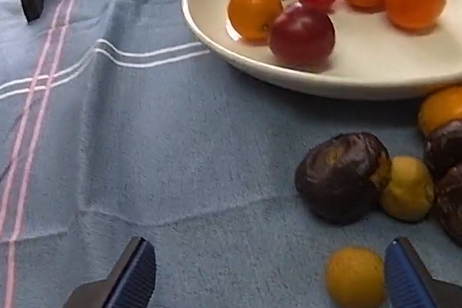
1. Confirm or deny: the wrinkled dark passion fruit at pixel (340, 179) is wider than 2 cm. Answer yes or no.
Yes
